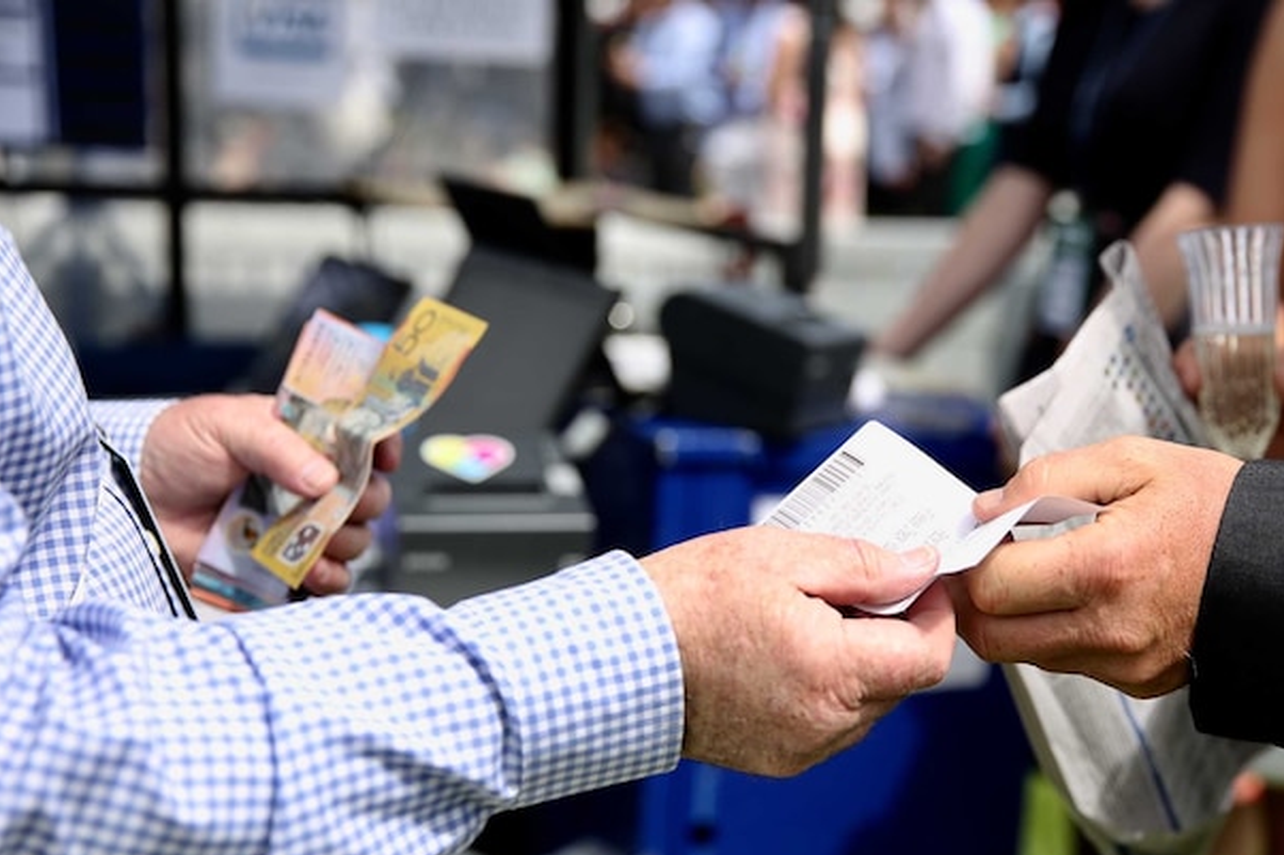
In the real scene, the shirt cuff near (583, 674) and the yellow fifty dollar note near (370, 425) are separated by 0.29 m, point to point.
The span of the yellow fifty dollar note near (370, 425) along its longest direction is 0.15 m.
For the shirt cuff near (583, 674), the width is 0.08 m.
